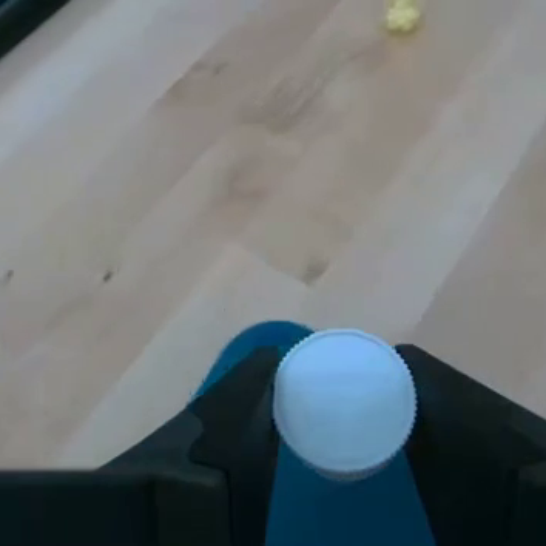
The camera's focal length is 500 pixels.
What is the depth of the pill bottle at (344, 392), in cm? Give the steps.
Physical span ≈ 2.6 cm
Opposite edges: (344, 329), (344, 478)
Apparent span = 478 - 329 = 149 px
Depth = focal length × physical span / apparent span = 500 × 2.6 / 149 = 8.7 cm
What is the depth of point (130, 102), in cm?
28.3
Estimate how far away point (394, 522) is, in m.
0.183
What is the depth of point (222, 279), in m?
0.232
